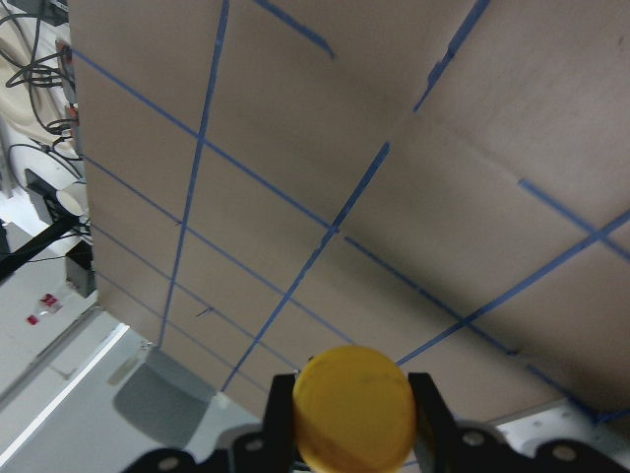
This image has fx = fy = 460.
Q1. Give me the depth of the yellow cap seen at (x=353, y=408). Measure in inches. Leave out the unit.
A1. 5.9

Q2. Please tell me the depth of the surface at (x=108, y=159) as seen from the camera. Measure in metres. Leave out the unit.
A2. 0.846

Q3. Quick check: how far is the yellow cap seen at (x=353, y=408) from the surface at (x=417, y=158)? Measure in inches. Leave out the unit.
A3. 16.7

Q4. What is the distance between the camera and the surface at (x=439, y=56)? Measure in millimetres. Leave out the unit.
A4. 443

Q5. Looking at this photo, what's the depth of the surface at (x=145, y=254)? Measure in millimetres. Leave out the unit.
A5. 1045

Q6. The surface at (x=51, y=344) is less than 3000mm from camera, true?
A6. Yep.

